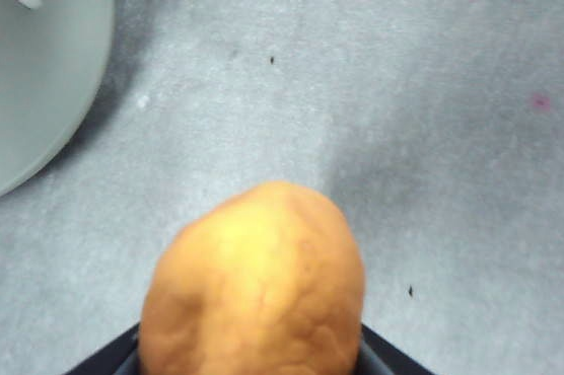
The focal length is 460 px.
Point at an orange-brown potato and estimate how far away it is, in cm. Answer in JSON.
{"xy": [252, 324], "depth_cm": 8.8}
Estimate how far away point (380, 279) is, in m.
0.274
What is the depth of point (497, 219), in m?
0.268
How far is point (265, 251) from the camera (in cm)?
9.2
